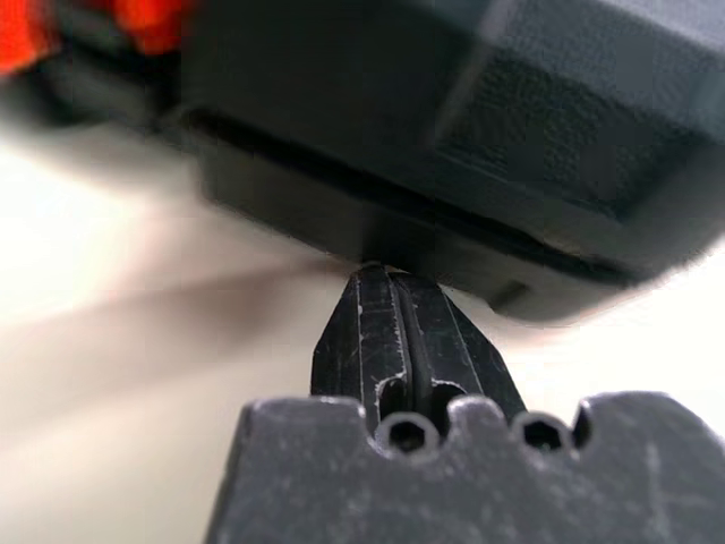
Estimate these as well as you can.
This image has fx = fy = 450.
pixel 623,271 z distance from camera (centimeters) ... 7.0
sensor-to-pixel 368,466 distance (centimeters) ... 4.8
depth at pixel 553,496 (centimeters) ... 4.5
